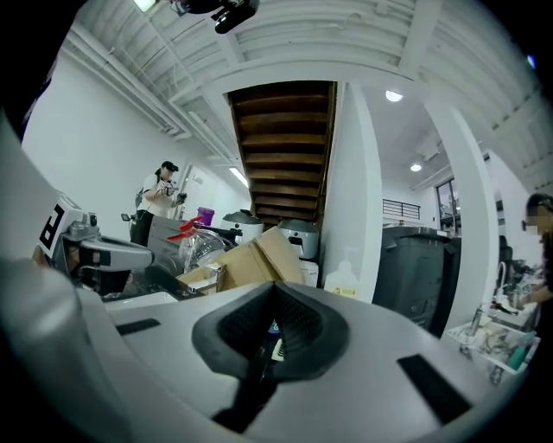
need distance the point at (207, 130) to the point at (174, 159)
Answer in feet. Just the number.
3.0
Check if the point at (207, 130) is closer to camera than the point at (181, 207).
yes
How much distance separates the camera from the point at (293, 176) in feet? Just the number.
6.6
